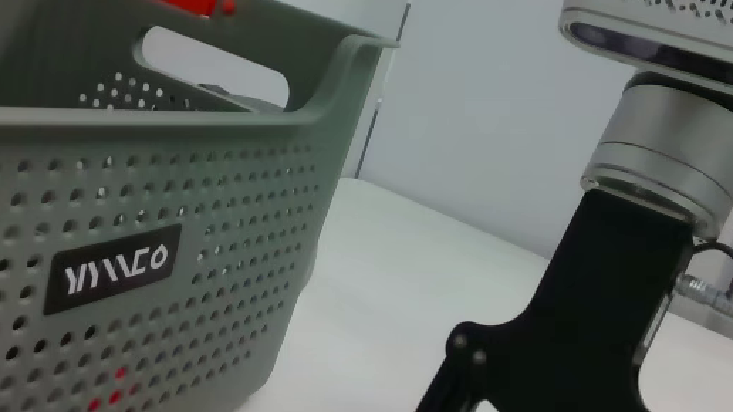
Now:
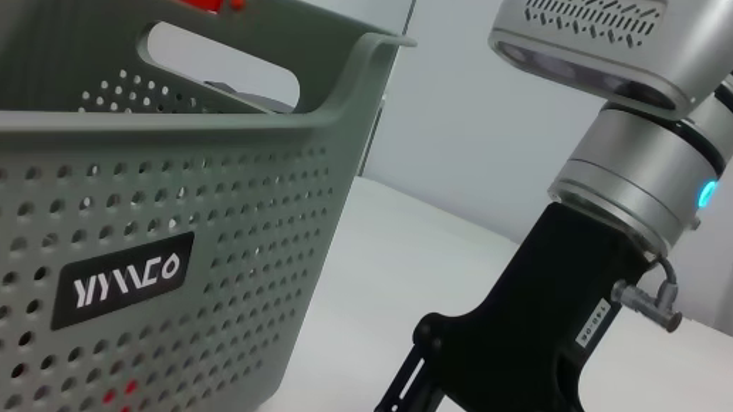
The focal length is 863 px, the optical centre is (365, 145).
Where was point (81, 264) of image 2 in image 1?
[72, 253]
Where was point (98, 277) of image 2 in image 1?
[88, 266]
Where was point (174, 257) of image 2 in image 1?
[161, 248]
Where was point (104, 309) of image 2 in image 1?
[94, 296]
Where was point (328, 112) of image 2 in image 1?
[313, 111]
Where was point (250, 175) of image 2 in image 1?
[236, 170]
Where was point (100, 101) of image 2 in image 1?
[96, 103]
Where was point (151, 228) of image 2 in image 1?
[139, 219]
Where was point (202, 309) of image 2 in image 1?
[190, 299]
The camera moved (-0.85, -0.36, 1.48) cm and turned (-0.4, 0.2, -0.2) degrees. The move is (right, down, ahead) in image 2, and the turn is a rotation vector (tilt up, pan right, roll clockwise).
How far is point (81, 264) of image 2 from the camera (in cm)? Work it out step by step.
In image 1: (72, 253)
Lens distortion: small
With the camera's turn undone = (72, 253) rotated by (0.4, -0.2, 0.2) degrees = (69, 246)
Shift in y = 246 - 264 = -18 px
Pixels from centre = 246 - 145 = 101 px
Depth = (focal length * move down - pixels from centre * move ahead) / shift = (863 * (-0.36) - 101 * 1.48) / (-18) = (-310.68 - 149.48) / (-18) = -460.16 / (-18) = 25.6 cm
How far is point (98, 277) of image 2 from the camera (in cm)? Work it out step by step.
In image 1: (88, 266)
Lens distortion: small
With the camera's turn undone = (88, 266) rotated by (0.4, -0.2, 0.2) degrees = (85, 259)
Shift in y = 259 - 277 = -18 px
Pixels from centre = 259 - 145 = 114 px
Depth = (focal length * move down - pixels from centre * move ahead) / shift = (863 * (-0.36) - 114 * 1.48) / (-18) = (-310.68 - 168.72) / (-18) = -479.4 / (-18) = 26.6 cm
